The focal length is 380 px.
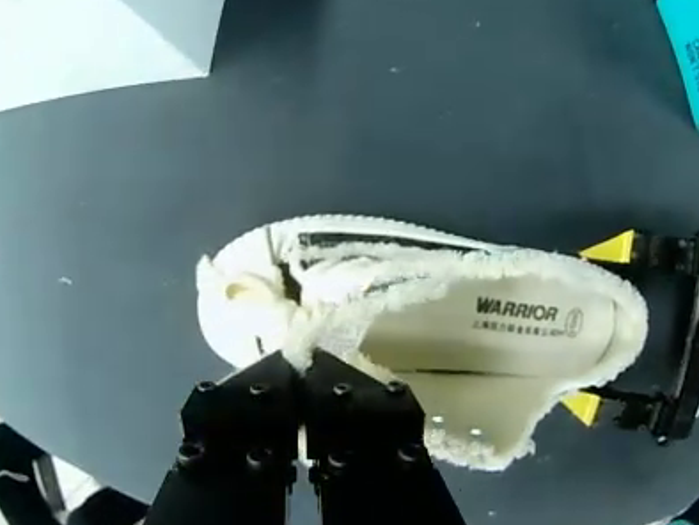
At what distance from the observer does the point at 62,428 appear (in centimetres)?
26.9

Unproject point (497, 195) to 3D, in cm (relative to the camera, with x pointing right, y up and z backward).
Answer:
(9.5, 3.9, -22.3)

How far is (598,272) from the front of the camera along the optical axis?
180 mm

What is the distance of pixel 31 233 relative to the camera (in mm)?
263

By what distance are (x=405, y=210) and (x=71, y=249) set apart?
27.2 centimetres

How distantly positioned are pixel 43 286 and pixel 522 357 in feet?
1.27

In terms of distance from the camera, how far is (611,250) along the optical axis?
18.6 cm

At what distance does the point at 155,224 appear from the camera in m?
0.25

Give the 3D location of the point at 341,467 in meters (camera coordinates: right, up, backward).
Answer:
(0.000, -0.042, -0.069)

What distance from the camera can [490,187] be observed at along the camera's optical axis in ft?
0.73

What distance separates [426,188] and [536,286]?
9.0cm

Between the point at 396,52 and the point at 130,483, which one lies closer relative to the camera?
the point at 396,52

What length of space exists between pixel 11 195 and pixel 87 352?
19.1 cm

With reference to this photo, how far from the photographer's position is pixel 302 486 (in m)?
0.24

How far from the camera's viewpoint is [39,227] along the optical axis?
0.26 meters

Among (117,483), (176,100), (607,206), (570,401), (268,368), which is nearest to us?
(268,368)

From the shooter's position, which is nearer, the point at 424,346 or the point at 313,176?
the point at 424,346

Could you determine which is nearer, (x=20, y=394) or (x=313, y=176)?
(x=313, y=176)

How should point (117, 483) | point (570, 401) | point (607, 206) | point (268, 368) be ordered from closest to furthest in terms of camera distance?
1. point (268, 368)
2. point (570, 401)
3. point (607, 206)
4. point (117, 483)

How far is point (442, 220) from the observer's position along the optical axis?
22.7cm

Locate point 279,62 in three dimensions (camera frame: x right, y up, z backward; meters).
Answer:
(-0.046, 0.139, -0.233)

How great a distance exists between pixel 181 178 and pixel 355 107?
132 mm

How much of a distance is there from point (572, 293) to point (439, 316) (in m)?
0.08
